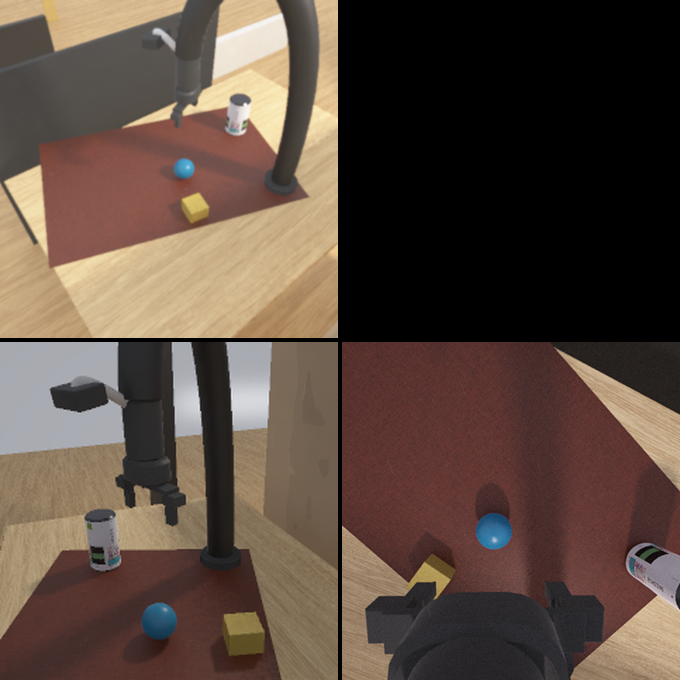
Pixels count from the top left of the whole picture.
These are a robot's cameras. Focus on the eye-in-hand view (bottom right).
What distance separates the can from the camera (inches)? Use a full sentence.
The camera is separated from the can by 10.9 inches.
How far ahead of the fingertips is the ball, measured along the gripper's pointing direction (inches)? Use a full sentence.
Along the tool axis, the ball sits beyond the tool tip by 6.1 inches.
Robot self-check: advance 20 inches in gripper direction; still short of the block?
no
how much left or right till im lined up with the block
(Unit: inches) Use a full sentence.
Seen from the wrist camera, the block is offset from the fingertips by 3.9 inches to the left.
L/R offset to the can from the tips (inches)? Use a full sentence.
To line the gripper up with the can, it needs to move 9.0 inches to the right.
